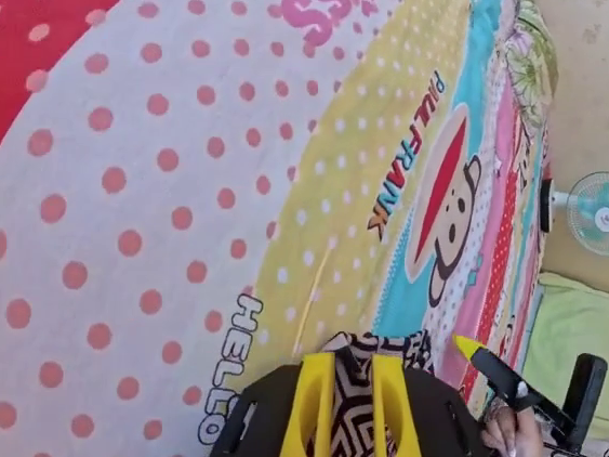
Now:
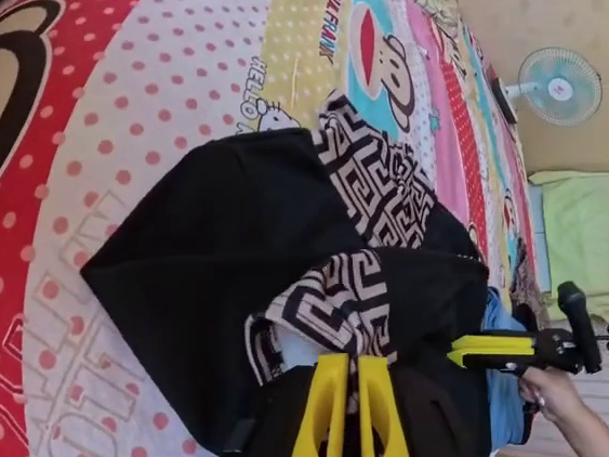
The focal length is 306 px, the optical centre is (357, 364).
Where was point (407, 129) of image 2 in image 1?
[437, 301]
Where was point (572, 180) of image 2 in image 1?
[576, 292]
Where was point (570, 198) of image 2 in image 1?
[567, 309]
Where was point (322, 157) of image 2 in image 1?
out of view
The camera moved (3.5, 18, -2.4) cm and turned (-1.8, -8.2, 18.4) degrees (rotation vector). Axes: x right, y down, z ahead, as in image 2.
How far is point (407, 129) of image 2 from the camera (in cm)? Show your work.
In image 1: (437, 301)
Lens distortion: too large to triangulate
Depth by eye ≈ 30.0 cm
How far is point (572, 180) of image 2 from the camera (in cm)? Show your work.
In image 1: (576, 292)
Lens distortion: too large to triangulate
Depth by eye ≈ 135.6 cm
